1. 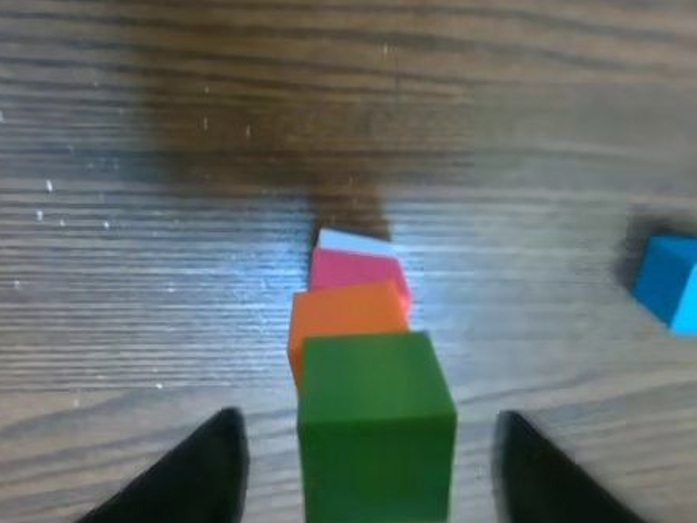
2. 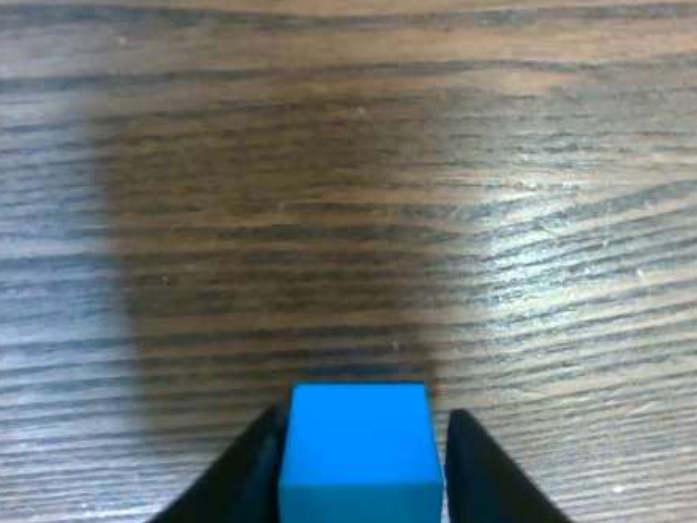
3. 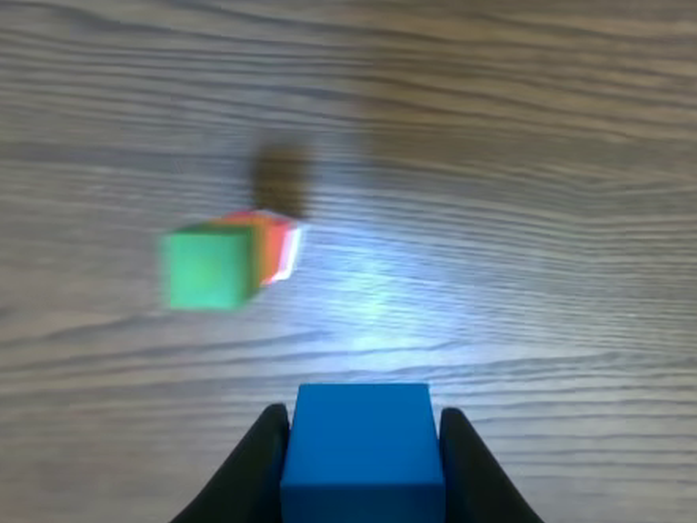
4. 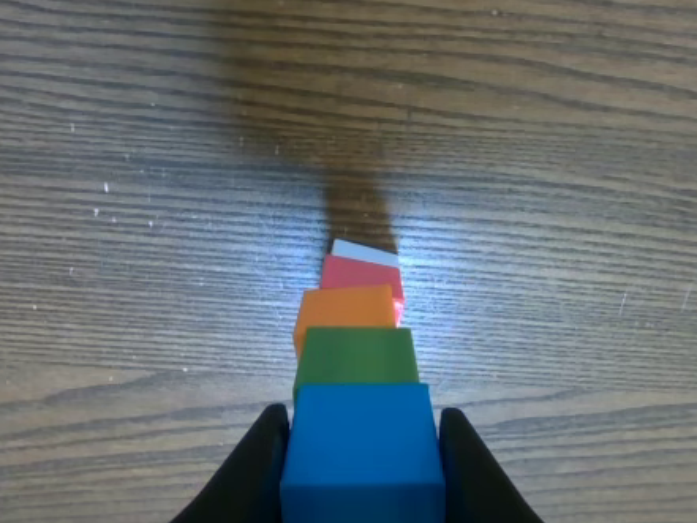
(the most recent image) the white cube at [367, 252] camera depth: 200 millimeters
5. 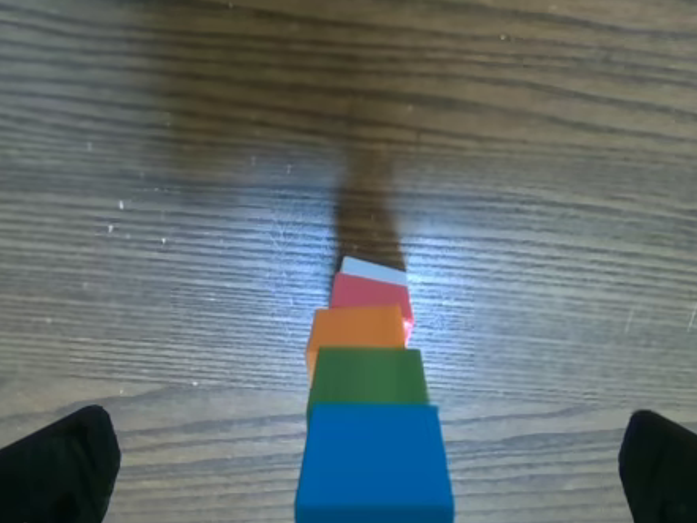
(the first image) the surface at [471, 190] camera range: 176 millimeters
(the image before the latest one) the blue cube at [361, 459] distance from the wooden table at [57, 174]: 172 millimeters
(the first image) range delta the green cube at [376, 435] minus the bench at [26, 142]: -80 millimeters
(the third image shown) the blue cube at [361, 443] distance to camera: 82 millimeters
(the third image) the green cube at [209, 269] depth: 177 millimeters
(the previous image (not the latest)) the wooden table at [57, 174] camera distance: 196 millimeters
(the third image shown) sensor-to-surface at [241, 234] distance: 177 millimeters
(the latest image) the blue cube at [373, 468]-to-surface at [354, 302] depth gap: 67 millimeters
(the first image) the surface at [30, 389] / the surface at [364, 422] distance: 168 millimeters
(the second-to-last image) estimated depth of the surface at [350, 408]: 91 millimeters
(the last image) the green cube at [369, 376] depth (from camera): 122 millimeters
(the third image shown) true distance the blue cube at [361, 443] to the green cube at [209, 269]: 109 millimeters
